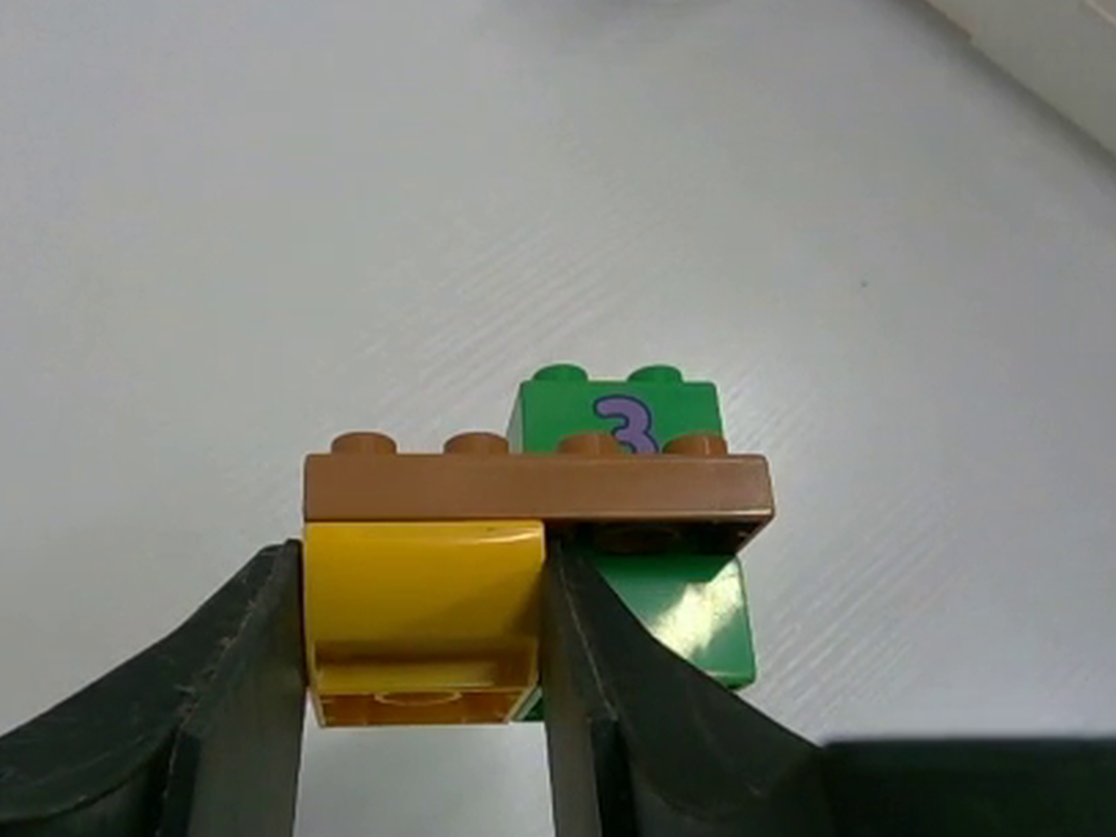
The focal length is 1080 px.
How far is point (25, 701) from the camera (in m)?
0.30
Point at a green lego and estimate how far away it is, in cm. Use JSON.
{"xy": [687, 597], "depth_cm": 14.9}
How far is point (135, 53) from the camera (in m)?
0.38
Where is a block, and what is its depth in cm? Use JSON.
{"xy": [649, 406], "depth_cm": 16.3}
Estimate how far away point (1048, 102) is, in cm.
42.3
